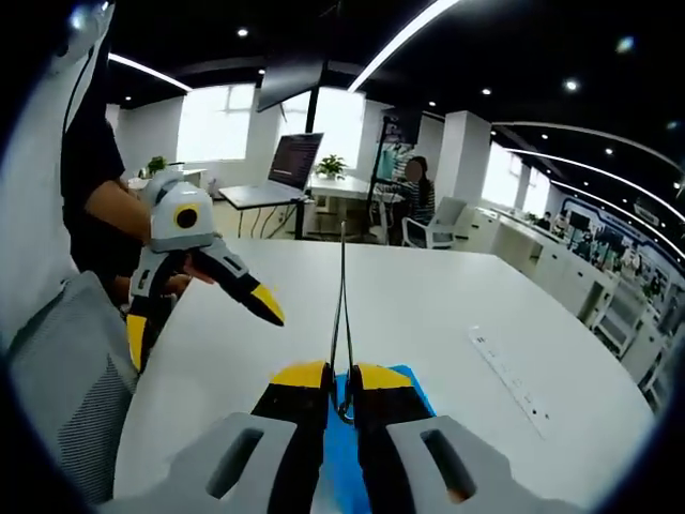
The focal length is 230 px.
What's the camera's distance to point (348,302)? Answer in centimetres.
around 45.5cm
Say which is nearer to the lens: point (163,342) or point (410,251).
point (163,342)
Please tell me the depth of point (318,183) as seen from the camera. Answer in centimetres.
around 238.1cm
